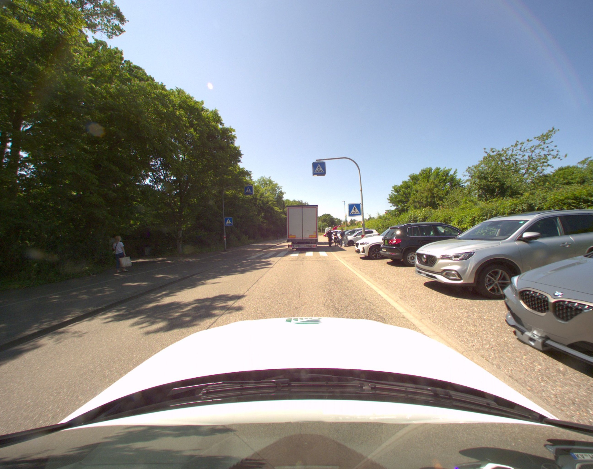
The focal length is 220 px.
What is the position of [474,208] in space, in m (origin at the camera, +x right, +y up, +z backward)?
(9.29, 1.28, -11.87)

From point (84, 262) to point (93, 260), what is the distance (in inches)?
16.7

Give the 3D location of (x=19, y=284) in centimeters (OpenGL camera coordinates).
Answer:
(-910, -162, -718)

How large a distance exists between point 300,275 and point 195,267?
6.53 meters

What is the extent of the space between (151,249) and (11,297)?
41.1ft

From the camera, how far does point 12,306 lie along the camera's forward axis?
5.42 meters

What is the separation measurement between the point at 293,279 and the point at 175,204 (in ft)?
49.3

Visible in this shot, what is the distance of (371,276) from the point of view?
7238 mm

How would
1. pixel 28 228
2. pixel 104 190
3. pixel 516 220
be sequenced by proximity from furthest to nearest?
pixel 104 190
pixel 28 228
pixel 516 220

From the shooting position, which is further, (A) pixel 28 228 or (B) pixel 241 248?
(B) pixel 241 248

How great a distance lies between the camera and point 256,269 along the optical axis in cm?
960

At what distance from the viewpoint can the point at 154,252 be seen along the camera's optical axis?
18.0 m

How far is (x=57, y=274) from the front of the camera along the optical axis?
27.1ft

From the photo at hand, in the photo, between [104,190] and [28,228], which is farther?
[104,190]

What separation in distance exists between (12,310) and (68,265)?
438cm

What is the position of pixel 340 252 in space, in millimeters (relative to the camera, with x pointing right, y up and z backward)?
(2883, -1406, -16217)

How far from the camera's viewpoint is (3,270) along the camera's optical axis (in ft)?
27.7

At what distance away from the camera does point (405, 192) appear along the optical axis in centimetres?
3281

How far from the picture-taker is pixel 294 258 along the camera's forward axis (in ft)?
42.0

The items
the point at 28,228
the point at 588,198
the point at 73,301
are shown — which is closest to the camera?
the point at 73,301

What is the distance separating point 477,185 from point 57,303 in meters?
23.9

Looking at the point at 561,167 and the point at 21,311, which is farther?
the point at 561,167

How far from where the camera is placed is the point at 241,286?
6905mm
